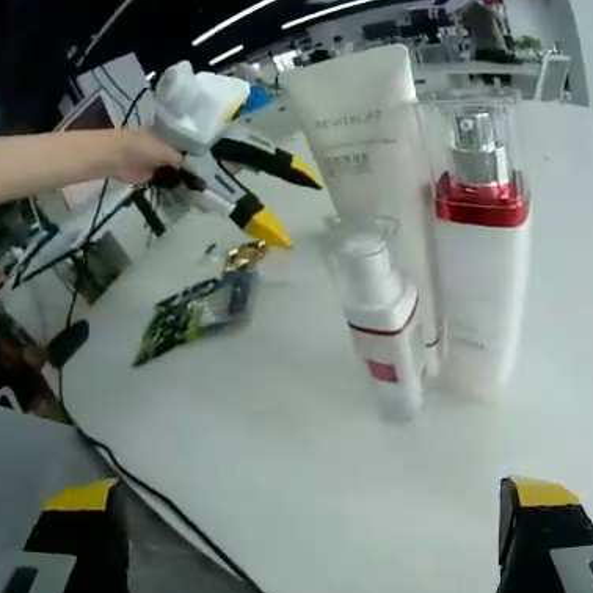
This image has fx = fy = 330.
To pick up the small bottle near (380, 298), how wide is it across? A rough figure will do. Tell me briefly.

About 3 centimetres across.

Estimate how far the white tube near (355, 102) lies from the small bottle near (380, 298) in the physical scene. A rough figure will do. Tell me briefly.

Approximately 8 centimetres.

